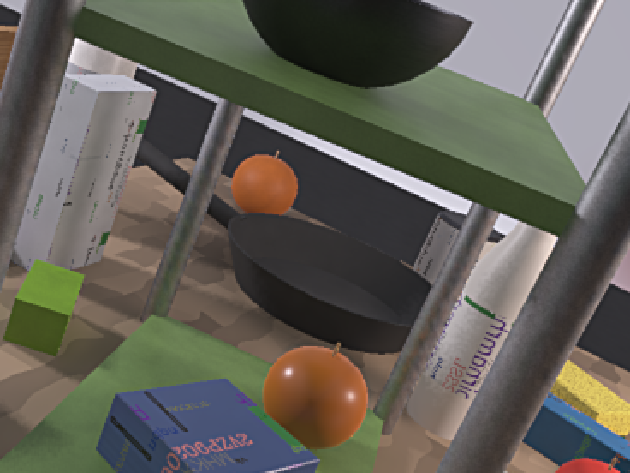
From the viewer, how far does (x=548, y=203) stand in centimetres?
31.7

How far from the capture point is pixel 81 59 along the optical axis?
84.1 centimetres

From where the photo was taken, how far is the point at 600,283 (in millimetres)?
312

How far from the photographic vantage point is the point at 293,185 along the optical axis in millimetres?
1129

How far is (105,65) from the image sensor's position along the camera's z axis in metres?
0.845

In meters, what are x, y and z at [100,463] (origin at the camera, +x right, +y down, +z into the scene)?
(-0.126, 0.134, 0.530)

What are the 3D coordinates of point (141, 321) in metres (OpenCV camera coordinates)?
(-0.144, 0.070, 0.752)

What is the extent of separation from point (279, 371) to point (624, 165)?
365 millimetres

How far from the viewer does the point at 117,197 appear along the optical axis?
80.7cm

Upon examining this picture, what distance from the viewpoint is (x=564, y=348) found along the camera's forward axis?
319 millimetres

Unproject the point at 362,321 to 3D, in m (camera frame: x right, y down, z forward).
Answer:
(0.041, 0.076, 0.840)

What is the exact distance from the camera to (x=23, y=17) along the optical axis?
322 mm

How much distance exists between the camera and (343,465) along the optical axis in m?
0.644
